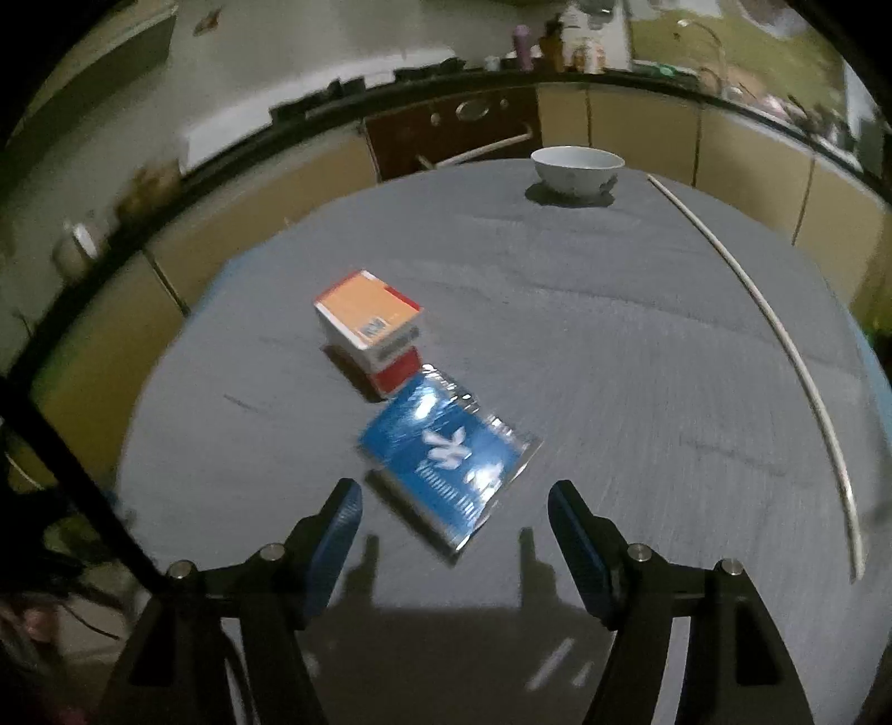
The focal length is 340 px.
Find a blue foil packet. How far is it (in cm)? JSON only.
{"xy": [444, 454], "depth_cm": 14.9}
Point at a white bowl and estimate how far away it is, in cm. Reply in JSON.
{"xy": [583, 172], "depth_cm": 30.4}
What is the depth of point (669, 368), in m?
0.193
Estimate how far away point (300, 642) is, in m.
0.135
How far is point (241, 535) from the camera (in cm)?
17.9
